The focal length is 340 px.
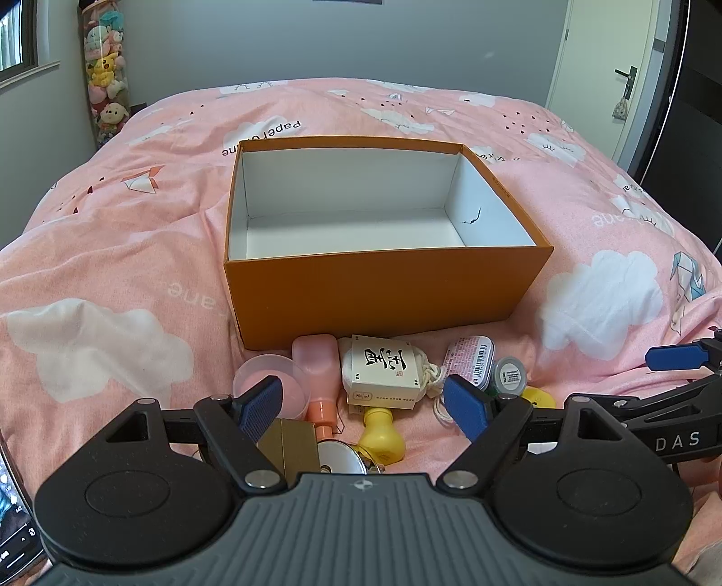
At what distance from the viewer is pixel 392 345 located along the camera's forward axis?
311mm

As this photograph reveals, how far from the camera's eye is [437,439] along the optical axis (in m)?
0.272

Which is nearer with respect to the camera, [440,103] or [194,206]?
[194,206]

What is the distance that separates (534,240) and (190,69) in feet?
7.109

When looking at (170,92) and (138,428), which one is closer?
(138,428)

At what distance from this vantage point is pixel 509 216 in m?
0.343

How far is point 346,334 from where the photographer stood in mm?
315

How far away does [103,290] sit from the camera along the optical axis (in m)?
0.227

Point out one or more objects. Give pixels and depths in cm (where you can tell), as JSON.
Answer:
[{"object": "door", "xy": [600, 67], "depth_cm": 145.3}, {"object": "clear pink cup", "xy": [292, 387]}, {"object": "open orange box", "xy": [380, 293], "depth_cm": 27.8}, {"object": "gold box", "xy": [289, 443], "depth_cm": 20.1}, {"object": "small grey jar", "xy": [509, 373], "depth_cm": 29.0}, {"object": "pink tin", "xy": [469, 356], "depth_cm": 30.0}]

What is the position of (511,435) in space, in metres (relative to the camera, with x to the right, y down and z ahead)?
(0.038, 0.035, 0.076)

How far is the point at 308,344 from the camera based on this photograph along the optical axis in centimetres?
29.3

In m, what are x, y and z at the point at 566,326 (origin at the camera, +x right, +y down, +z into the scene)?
(0.208, 0.026, 0.298)

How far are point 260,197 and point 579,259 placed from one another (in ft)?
1.287

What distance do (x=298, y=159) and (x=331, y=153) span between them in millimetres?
41

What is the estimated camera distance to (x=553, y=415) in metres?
0.087

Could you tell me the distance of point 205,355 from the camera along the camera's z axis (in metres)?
0.248

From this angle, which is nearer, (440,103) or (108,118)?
(440,103)

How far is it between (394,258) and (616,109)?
2.407 meters
